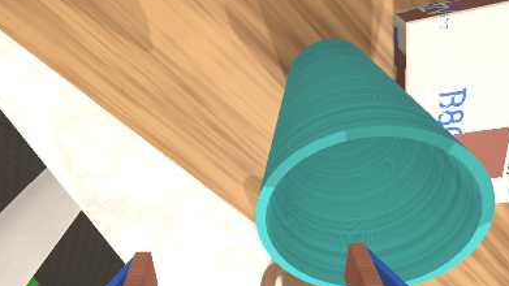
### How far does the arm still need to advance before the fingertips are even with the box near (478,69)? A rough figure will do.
74 millimetres

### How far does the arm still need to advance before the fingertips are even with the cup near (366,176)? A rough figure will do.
47 millimetres

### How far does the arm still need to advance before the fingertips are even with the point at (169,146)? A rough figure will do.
122 millimetres

